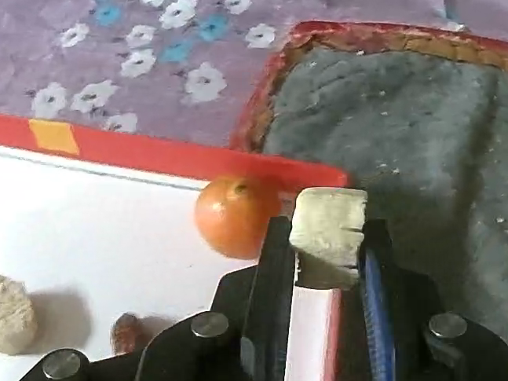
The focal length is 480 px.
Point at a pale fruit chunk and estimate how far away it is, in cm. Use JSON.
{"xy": [330, 232], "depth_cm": 10.7}
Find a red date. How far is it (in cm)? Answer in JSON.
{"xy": [130, 332], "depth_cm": 15.3}
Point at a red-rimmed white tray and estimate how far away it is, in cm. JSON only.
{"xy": [95, 142], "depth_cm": 19.8}
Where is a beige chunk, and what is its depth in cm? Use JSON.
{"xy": [5, 313], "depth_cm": 14.5}
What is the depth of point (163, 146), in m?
0.194
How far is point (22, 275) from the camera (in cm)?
17.2
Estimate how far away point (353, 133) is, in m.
0.238
